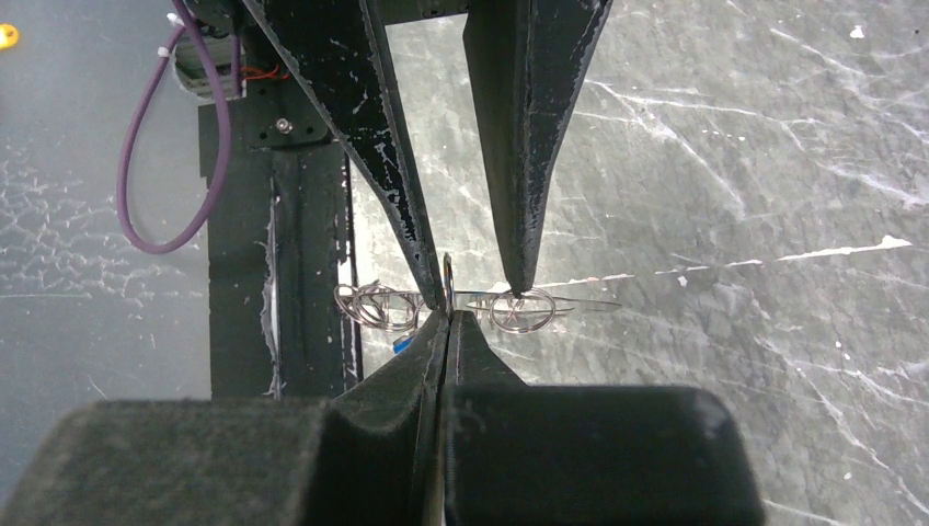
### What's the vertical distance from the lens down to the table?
37.2 cm

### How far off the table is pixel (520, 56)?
29.2 cm

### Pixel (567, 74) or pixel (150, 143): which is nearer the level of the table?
pixel (150, 143)

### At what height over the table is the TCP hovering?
22.2 cm

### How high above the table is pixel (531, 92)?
28.6 cm

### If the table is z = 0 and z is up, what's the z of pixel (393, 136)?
28.5 cm

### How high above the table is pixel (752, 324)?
0.0 cm

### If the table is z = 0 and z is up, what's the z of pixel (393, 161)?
28.1 cm

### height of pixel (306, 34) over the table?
30.4 cm

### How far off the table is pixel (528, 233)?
25.7 cm

